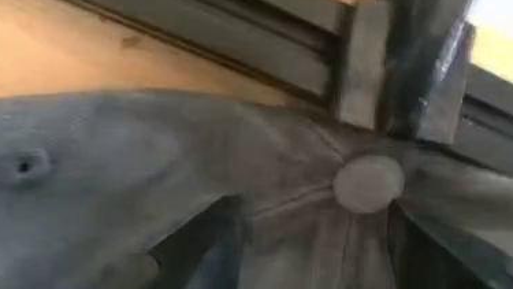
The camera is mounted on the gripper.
Let's figure out how wide the top button is. Tell me briefly. -> Best guess: 0.019 m.
